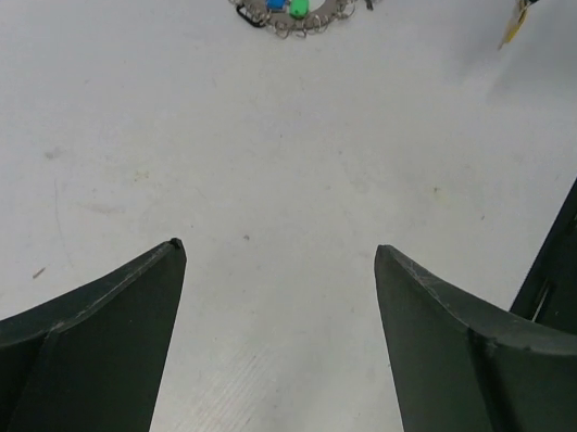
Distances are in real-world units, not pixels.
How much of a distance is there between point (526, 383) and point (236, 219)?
14.05 inches

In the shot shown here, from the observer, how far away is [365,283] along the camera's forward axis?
1.222 feet

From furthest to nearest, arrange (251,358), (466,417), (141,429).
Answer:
(251,358)
(141,429)
(466,417)

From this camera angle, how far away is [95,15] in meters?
0.532

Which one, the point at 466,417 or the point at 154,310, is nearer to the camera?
the point at 466,417

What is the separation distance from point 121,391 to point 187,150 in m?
0.360

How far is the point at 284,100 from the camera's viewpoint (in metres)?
0.468

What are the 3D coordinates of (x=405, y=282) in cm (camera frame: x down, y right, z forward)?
(1.7, 3.0, 10.9)

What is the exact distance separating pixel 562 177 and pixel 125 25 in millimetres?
529

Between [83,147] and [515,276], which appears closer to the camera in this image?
[515,276]

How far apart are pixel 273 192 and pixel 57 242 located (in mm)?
203

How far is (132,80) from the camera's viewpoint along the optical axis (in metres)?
0.480

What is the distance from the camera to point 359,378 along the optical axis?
1.108 feet

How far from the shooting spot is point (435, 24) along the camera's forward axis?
52.7 centimetres

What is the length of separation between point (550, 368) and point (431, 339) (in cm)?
4.2

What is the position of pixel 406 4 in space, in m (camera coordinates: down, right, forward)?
(-0.275, 0.154, 0.544)

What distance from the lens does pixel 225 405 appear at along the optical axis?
328 mm

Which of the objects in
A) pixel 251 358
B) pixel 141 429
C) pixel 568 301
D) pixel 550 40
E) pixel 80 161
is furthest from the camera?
pixel 550 40

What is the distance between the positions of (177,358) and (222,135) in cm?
22.4

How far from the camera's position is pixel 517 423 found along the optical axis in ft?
0.194

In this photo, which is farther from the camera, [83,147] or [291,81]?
[291,81]

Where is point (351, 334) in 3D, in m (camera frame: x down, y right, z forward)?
(0.097, 0.052, 0.352)

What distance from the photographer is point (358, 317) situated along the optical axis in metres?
0.359
